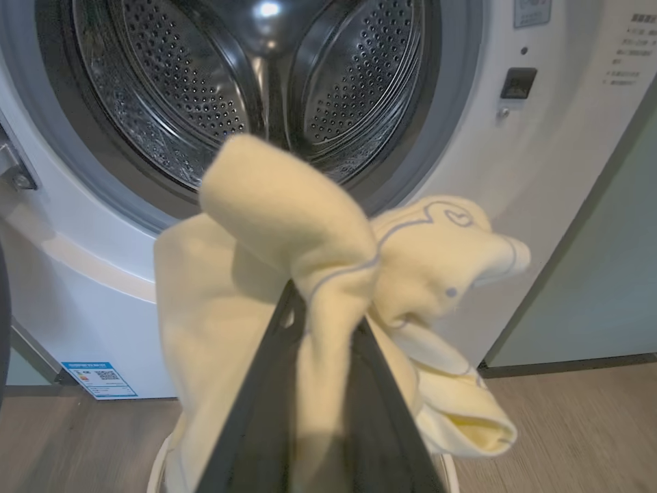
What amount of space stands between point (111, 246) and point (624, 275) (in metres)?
0.572

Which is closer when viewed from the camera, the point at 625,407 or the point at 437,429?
the point at 437,429

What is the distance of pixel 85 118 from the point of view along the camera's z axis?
0.897ft

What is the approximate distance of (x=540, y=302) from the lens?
1.346 feet

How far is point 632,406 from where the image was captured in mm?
560

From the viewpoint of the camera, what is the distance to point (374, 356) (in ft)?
0.245

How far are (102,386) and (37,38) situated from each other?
1.556 ft

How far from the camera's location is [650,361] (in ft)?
2.051

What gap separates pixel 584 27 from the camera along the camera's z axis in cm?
21.4

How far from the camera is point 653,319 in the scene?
1.527 ft

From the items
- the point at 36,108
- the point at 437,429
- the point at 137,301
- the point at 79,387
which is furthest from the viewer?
the point at 79,387

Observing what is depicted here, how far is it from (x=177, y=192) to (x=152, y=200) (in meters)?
0.051

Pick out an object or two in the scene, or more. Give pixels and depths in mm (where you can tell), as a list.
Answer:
- open washing machine [89, 260]: 328 mm
- drum [172, 83]
- clothes [287, 206]

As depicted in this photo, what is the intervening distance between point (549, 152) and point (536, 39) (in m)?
0.088

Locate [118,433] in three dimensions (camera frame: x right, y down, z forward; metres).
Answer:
(-0.334, 0.299, 0.516)

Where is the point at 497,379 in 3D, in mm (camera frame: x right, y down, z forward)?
(298, 236, 592)

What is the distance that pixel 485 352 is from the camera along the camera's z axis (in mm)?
491

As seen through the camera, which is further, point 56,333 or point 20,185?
point 56,333
